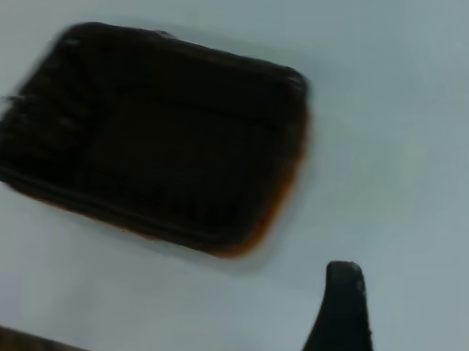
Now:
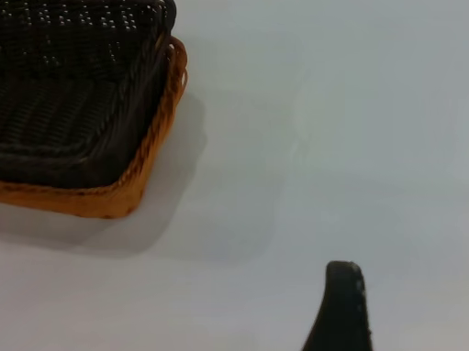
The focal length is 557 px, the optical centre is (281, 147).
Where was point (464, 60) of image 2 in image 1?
out of view
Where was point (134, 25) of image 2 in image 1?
[266, 83]
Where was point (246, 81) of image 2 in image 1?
[357, 119]
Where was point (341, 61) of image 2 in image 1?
[450, 107]
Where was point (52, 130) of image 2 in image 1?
[191, 158]
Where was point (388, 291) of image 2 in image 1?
[458, 345]
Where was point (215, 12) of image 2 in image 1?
[335, 37]
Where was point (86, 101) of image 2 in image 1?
[219, 131]
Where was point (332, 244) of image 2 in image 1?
[416, 294]
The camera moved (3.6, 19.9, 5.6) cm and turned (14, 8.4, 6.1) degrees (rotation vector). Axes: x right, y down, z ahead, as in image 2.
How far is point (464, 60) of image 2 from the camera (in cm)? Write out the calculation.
Same point in image 1: out of view, so can't triangulate
Estimated depth ≈ 63.1 cm
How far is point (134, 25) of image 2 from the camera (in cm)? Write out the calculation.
Same point in image 1: (266, 83)
Lens distortion: small
Without the rotation = (266, 83) rotated by (-14, -8.4, -6.1) degrees = (183, 226)
Shift in y = 226 - 25 = 201 px
Pixels from centre = 226 - 147 = 79 px
Depth = (focal length · move down - pixels from centre · move ahead) / shift = (557 · 19.9 - 79 · 5.6) / 201 = (11084.3 - 442.4) / 201 = 10641.9 / 201 = 52.9 cm
